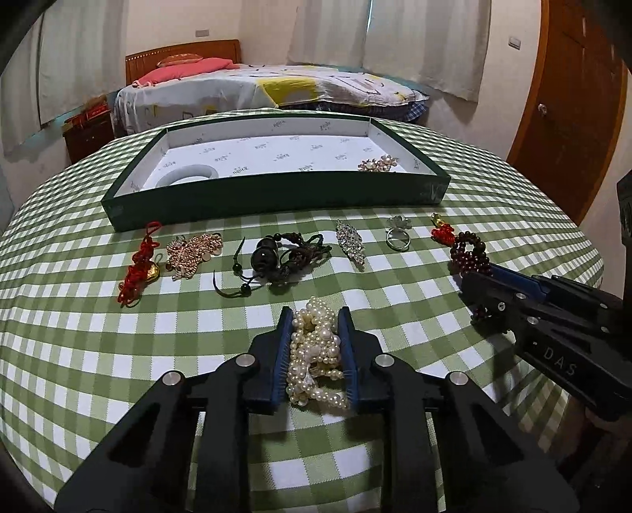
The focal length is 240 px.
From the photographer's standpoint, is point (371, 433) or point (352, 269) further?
point (352, 269)

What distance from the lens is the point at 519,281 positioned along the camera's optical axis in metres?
0.122

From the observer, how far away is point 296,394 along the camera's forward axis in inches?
3.78

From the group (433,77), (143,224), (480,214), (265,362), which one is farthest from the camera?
(433,77)

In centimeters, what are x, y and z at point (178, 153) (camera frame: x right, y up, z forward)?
(-19.3, 14.2, 28.1)

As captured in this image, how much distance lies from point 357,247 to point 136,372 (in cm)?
16.1

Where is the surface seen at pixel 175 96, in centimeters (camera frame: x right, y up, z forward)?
(-57.8, 64.7, 71.7)

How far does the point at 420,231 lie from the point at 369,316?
0.105 m

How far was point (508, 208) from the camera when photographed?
0.861ft

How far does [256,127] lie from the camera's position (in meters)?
0.321

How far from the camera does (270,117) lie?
12.48 inches

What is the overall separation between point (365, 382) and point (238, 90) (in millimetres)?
714

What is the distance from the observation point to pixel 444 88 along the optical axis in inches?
47.40

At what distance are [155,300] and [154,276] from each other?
1.9 centimetres

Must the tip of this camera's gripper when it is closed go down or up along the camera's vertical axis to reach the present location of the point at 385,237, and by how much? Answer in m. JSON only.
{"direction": "up", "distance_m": 0.048}

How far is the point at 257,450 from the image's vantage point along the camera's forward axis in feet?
0.257

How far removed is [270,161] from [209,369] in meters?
0.234

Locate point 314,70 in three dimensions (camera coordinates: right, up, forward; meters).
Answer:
(-0.011, 1.197, 1.255)

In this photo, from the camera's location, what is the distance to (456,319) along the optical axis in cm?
13.7

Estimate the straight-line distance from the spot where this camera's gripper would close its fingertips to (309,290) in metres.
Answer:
0.020

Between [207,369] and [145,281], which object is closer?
[207,369]

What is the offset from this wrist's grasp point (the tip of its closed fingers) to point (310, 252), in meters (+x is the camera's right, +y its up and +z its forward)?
(-0.003, 0.036, 0.023)

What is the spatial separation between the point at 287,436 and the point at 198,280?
10.7 cm

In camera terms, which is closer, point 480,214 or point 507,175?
point 480,214

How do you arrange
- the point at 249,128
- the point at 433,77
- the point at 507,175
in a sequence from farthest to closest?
the point at 433,77 → the point at 507,175 → the point at 249,128

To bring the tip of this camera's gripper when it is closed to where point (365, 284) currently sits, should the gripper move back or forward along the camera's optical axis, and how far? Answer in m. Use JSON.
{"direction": "forward", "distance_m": 0.022}

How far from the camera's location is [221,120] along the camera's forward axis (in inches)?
11.82
